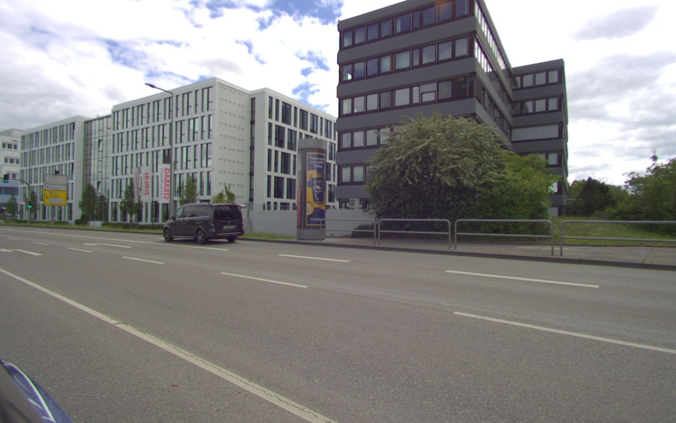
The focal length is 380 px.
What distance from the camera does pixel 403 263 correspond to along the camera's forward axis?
33.2 feet

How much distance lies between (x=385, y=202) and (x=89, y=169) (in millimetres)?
68007

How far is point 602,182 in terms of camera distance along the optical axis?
3995cm

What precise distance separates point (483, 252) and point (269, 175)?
139 ft

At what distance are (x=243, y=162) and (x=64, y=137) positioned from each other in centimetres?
4145

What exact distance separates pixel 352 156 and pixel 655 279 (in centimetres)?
3057

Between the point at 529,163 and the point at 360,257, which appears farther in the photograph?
the point at 529,163

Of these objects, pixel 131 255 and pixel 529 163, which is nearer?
pixel 131 255

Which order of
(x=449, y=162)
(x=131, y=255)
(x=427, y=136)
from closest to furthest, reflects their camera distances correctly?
(x=131, y=255) → (x=449, y=162) → (x=427, y=136)

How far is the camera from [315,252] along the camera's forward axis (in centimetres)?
1356

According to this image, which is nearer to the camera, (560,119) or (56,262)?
(56,262)

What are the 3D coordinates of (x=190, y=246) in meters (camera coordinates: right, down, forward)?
(-6.53, 1.51, 16.73)

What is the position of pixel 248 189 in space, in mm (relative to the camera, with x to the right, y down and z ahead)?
(-12338, -2951, 52066)

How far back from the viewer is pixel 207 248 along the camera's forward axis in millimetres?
15722

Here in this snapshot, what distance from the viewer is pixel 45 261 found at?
40.0 feet

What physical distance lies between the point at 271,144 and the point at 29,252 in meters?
37.9

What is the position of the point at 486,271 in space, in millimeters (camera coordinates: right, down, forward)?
(3411, 1340, 8694)

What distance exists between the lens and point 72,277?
29.4 ft

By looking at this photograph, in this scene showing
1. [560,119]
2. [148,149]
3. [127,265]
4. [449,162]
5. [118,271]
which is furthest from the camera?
[148,149]

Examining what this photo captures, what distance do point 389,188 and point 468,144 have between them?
442cm

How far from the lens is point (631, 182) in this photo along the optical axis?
18.1 meters

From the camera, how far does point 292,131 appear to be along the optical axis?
55.8m

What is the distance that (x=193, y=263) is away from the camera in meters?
11.1
